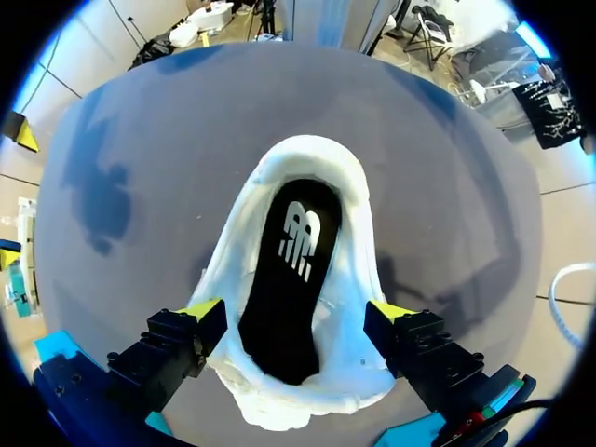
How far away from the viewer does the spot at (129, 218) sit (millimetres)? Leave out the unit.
189
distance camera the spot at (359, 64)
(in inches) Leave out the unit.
8.5
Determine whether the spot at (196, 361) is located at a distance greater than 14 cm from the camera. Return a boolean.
false
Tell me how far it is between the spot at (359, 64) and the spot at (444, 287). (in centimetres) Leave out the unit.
34.9
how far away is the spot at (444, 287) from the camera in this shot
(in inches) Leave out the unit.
7.9
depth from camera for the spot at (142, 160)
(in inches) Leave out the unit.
7.6
